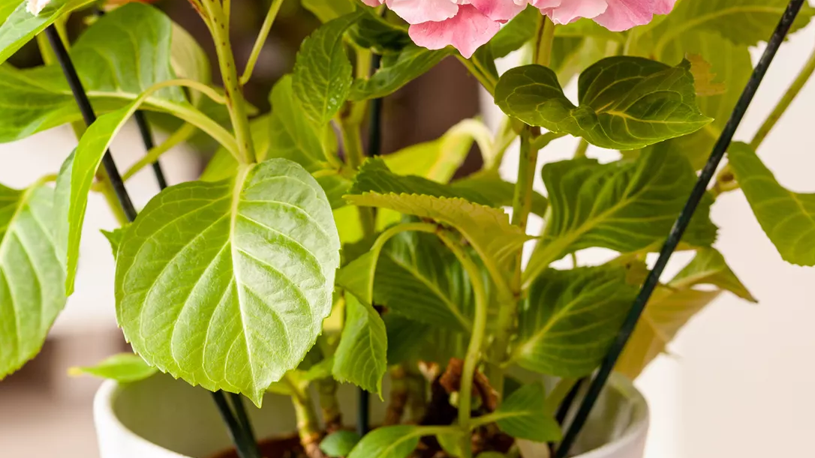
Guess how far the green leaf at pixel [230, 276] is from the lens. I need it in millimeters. It's 609 millimeters away.
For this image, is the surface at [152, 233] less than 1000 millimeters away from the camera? Yes
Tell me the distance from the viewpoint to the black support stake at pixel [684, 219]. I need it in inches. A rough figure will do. Its depth is about 25 inches.
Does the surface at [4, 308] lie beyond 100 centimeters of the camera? No
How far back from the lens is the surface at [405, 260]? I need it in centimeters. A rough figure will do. It's about 68 centimeters away.
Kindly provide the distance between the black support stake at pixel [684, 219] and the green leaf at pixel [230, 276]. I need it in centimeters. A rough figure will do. Close to 15 centimeters.
